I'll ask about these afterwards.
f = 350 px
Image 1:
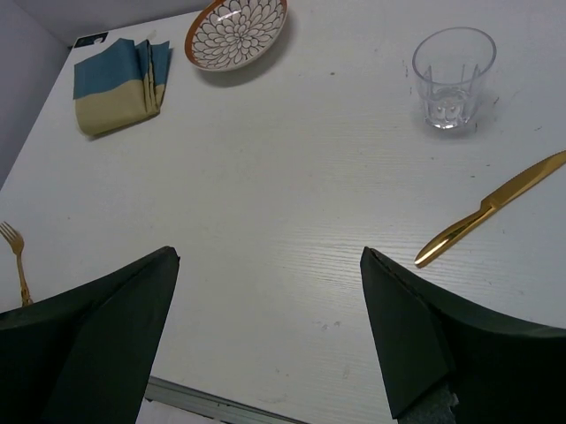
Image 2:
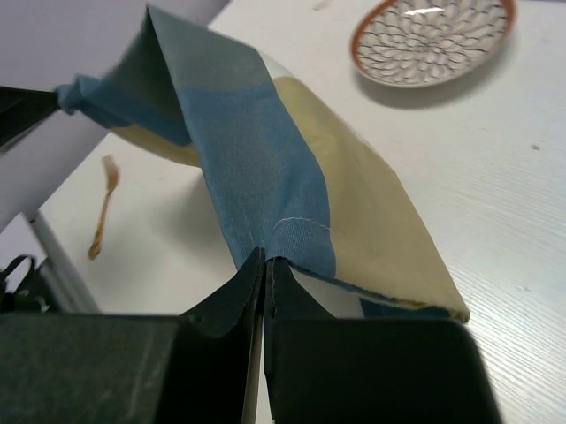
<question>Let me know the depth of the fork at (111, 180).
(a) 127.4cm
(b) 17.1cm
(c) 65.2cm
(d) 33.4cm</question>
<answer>(c)</answer>
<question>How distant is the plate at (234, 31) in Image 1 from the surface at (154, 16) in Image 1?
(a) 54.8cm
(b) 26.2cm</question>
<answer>(b)</answer>
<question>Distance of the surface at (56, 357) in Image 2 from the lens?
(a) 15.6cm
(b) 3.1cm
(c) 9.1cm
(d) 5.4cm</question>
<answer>(b)</answer>
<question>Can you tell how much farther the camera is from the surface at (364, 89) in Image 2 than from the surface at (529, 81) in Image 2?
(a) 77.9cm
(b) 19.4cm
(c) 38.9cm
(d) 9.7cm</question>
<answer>(d)</answer>
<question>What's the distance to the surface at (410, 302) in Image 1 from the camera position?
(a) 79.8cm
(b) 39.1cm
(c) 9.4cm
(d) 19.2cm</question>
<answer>(c)</answer>
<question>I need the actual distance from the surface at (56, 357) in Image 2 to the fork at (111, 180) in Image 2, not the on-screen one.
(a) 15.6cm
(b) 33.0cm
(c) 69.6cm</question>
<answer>(c)</answer>
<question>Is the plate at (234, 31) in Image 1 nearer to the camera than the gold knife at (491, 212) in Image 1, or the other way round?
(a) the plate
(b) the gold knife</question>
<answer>(b)</answer>
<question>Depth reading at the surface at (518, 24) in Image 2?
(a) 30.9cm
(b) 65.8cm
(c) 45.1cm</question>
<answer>(c)</answer>
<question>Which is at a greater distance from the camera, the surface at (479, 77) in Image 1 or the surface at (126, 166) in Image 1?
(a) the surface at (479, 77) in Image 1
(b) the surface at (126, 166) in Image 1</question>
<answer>(b)</answer>
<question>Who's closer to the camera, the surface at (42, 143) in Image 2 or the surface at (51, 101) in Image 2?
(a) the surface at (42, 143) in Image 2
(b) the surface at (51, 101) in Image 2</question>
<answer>(b)</answer>
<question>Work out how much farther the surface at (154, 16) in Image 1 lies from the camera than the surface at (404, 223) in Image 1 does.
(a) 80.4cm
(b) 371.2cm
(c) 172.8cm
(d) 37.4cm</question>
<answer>(d)</answer>
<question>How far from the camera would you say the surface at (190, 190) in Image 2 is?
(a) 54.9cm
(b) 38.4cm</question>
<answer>(a)</answer>
